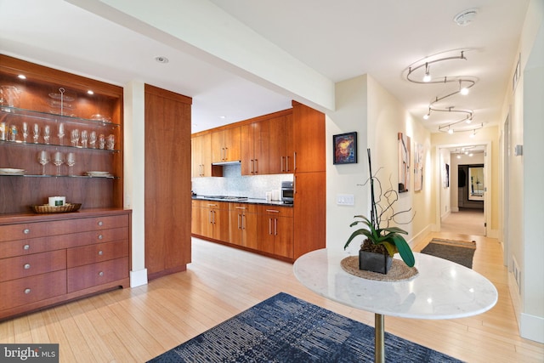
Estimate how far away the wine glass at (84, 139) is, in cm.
306.4
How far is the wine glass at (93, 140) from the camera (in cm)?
313.3
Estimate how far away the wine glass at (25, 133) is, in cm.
267.4
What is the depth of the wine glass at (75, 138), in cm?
302.0
